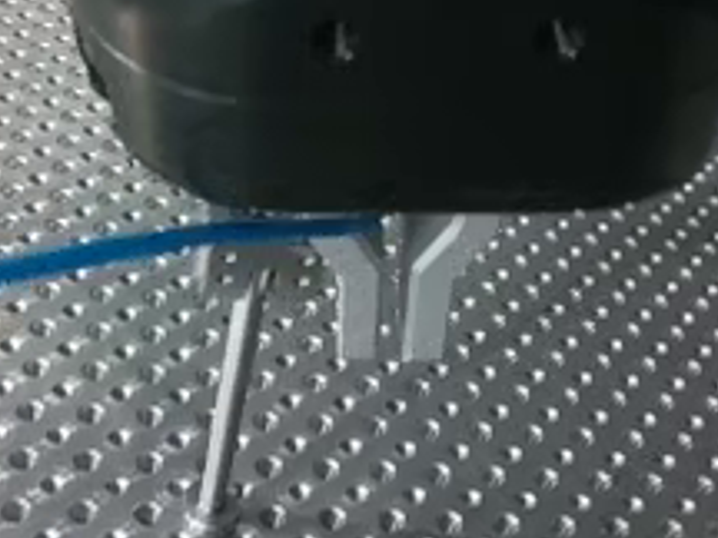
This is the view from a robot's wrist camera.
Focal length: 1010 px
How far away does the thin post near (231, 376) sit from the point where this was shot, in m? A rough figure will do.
0.27
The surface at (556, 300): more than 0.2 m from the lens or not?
Yes
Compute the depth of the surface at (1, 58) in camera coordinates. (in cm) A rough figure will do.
49
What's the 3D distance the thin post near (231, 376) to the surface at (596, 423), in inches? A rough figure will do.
7
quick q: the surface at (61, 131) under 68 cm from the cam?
Yes
